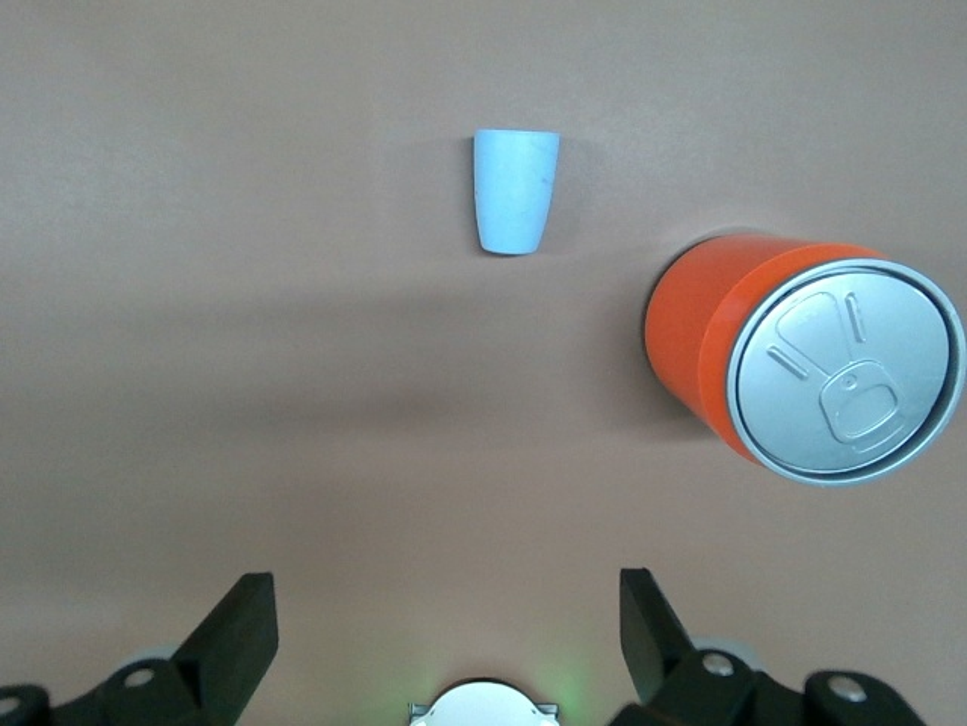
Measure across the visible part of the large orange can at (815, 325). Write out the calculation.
Physical size ~ 16.2 cm
Edges: (752, 458), (854, 245)
Size in the image = sqrt((854 - 752)**2 + (458 - 245)**2) = 236 px
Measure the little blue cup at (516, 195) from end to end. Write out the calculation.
Physical size ~ 10.6 cm
Edges: (516, 130), (516, 254)
Size in the image = 254 - 130 = 124 px
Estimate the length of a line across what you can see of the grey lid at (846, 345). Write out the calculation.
Physical size ~ 16.2 cm
Edges: (846, 260), (846, 483)
Size in the image = 483 - 260 = 223 px
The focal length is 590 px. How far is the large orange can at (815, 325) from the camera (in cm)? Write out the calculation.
Distance = focal length * physical size / size in the image = 590 * 16.2 / 236 = 40.5 cm
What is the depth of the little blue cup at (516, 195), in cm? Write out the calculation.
Distance = focal length * physical size / size in the image = 590 * 10.6 / 124 = 50.4 cm
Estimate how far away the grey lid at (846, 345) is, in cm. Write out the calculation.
Distance = focal length * physical size / size in the image = 590 * 16.2 / 223 = 42.9 cm
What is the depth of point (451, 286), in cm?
59.5
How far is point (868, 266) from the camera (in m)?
0.387
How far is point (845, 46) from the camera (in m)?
0.532
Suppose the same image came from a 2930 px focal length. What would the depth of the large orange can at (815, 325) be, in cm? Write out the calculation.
Distance = focal length * physical size / size in the image = 2930 * 16.2 / 236 = 201.1 cm
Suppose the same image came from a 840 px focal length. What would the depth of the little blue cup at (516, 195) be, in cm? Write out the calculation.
Distance = focal length * physical size / size in the image = 840 * 10.6 / 124 = 71.8 cm
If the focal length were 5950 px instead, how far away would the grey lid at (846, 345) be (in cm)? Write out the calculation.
Distance = focal length * physical size / size in the image = 5950 * 16.2 / 223 = 432.2 cm
